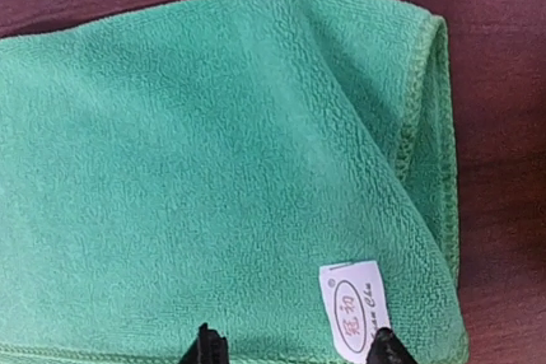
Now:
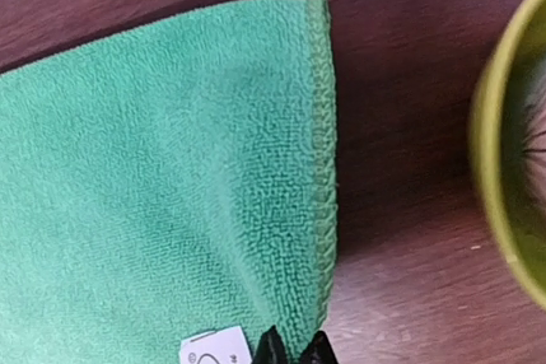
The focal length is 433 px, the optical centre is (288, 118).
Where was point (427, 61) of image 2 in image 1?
out of view
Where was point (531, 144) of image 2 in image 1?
out of view
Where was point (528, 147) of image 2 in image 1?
out of view
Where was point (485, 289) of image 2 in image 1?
out of view
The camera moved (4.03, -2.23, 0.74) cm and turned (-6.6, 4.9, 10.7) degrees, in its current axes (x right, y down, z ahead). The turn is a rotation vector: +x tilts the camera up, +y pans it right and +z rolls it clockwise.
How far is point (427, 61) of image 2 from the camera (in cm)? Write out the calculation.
Match in image 1: out of view, so can't triangulate
Estimated depth ≈ 14.9 cm
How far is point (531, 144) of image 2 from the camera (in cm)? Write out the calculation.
Match in image 1: out of view, so can't triangulate
Estimated depth ≈ 10.2 cm
